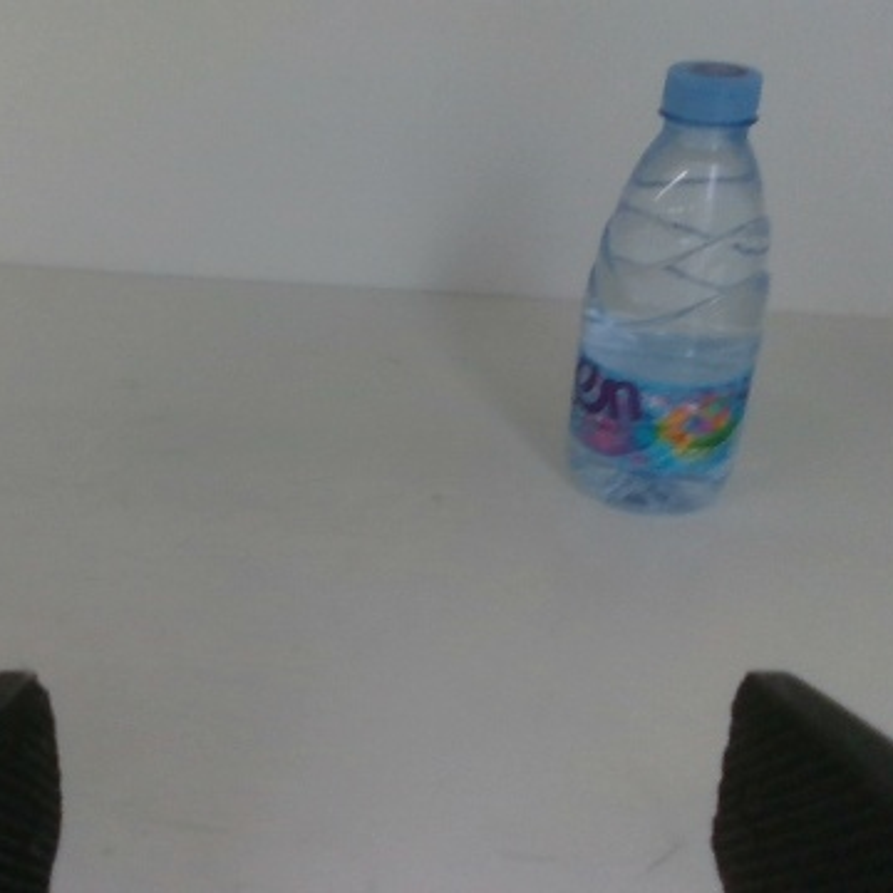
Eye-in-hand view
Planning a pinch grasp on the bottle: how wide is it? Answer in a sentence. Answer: That'd be about 0.060 m.
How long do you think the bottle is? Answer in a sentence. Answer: It measures roughly 0.163 m.
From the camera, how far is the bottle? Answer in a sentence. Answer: I'd say 0.391 m.
